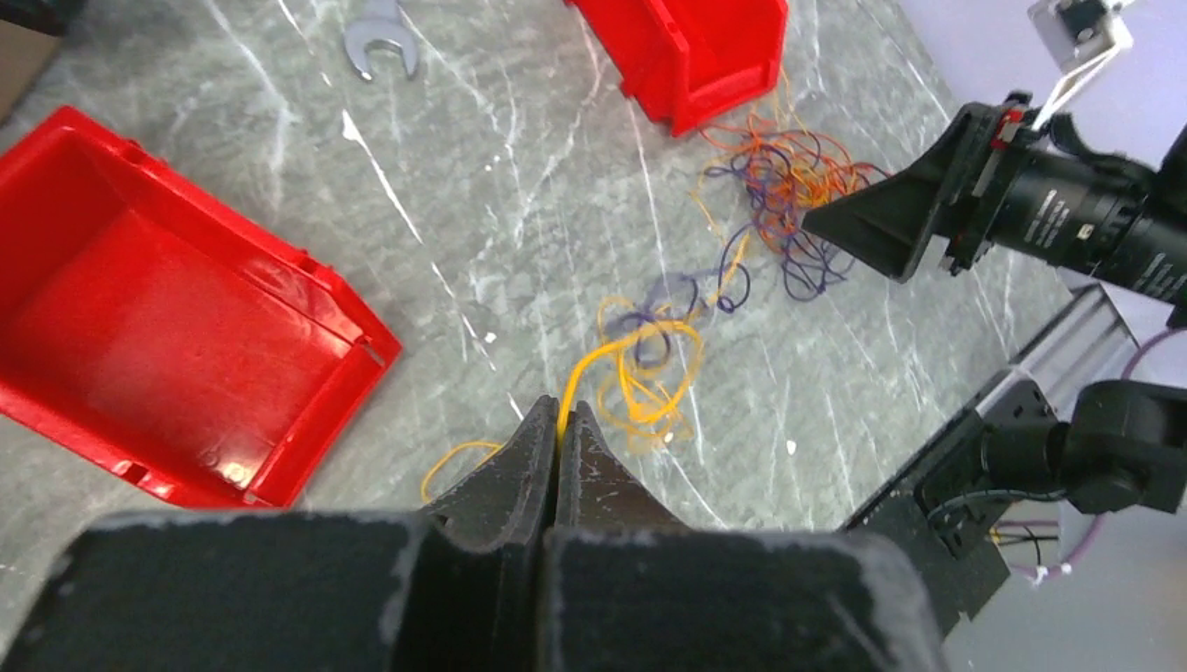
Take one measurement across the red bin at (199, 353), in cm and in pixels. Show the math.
Actual span ≈ 11.9 cm
Edge pixels: (74, 449), (229, 209)
Apparent span = √((229 − 74)² + (449 − 209)²) = 286 px
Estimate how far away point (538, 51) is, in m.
0.462
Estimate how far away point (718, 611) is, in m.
0.031
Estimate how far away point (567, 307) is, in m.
0.421
